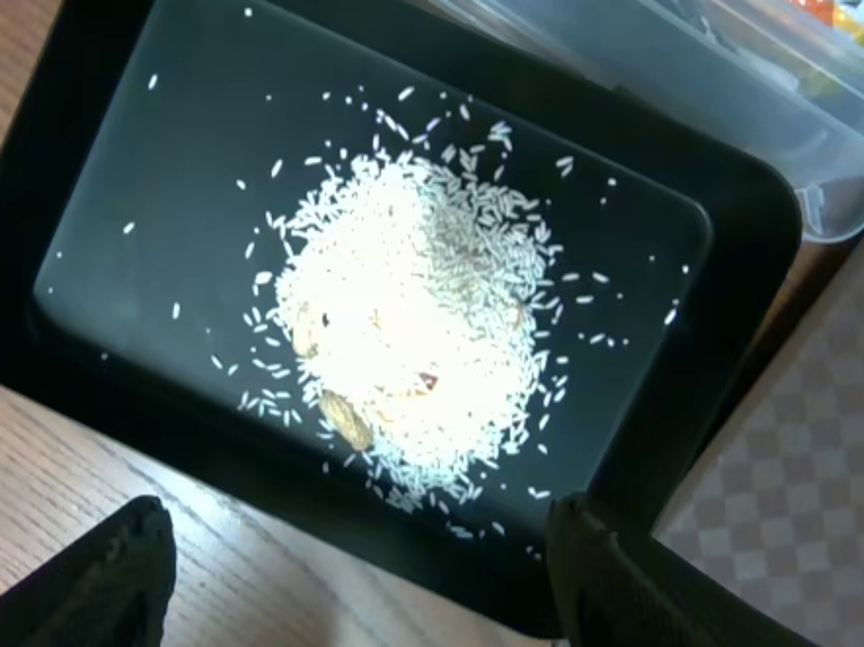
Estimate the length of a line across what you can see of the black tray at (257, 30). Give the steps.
Actual size: about 27.4 cm
Edges: (22, 105), (709, 428)
Apparent size = sqrt((709 - 22)^2 + (428 - 105)^2) = 759 px
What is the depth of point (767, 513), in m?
0.259
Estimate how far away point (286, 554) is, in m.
0.275
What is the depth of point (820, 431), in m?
0.256
